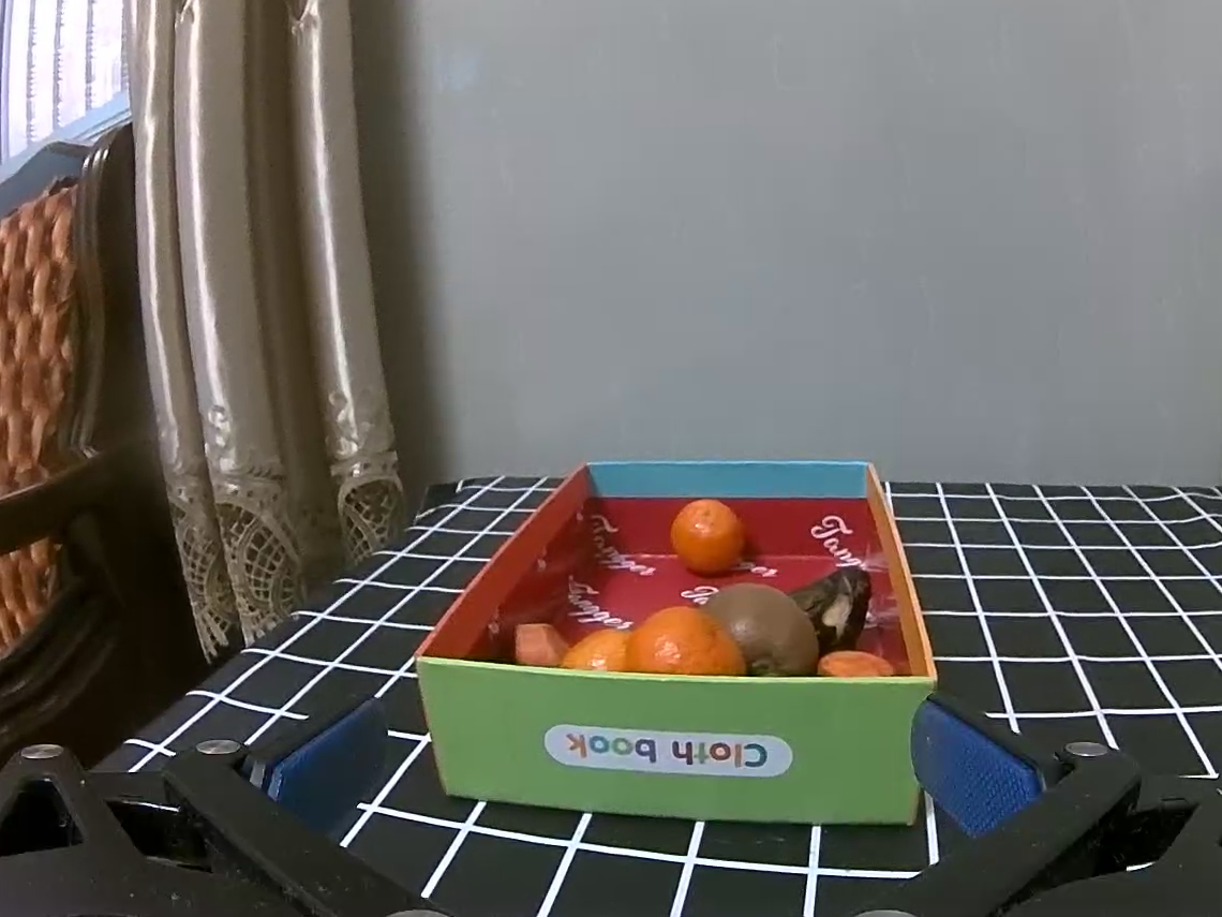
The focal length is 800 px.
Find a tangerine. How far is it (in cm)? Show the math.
Position in the image: (680, 638)
Endpoints: (629, 640), (733, 640)
Apparent size = 733 - 629 = 104 px
Real size ~ 3.5 cm
Distance = focal length * real size / apparent size = 800 * 3.5 / 104 = 26.9 cm
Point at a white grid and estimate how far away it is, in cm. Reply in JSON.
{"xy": [1156, 527], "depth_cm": 46.5}
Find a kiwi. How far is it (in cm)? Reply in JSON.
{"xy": [762, 619], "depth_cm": 30.0}
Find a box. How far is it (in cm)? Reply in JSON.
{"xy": [816, 750], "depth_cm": 23.1}
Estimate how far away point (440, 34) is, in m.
0.613
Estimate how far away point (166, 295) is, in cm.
56.1
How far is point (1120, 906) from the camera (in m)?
0.057
